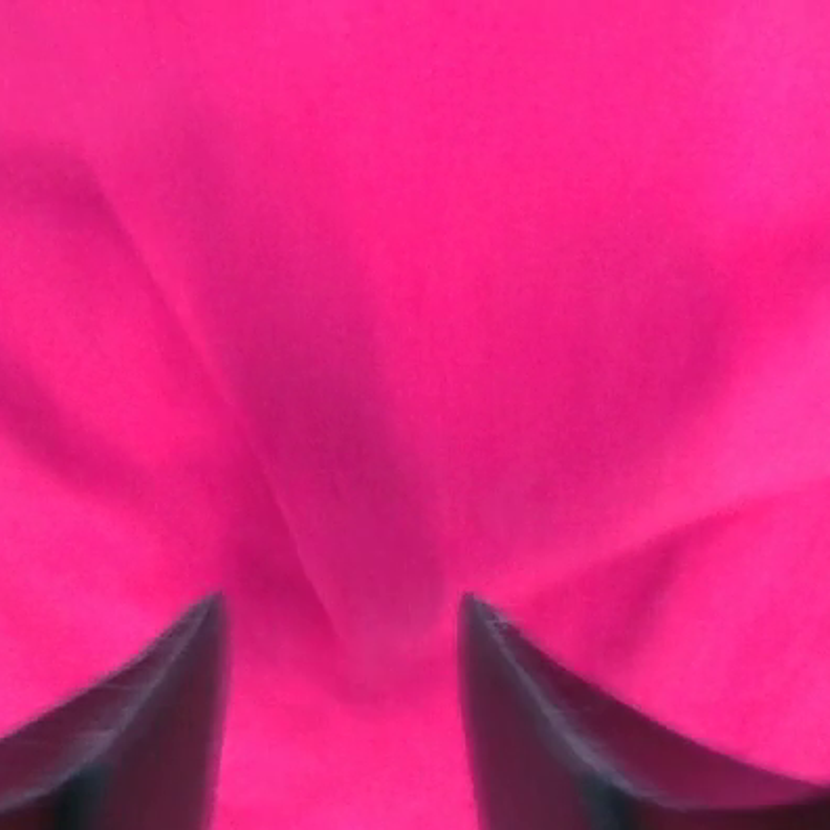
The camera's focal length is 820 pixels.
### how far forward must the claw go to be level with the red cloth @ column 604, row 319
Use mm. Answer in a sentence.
The gripper's remaining advance to be level with the red cloth is 86 mm.

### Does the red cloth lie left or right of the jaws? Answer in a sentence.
Relative to the gripper, the red cloth is on the right.

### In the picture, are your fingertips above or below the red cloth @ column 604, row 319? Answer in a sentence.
The fingertips appear below the red cloth @ column 604, row 319 in the picture.

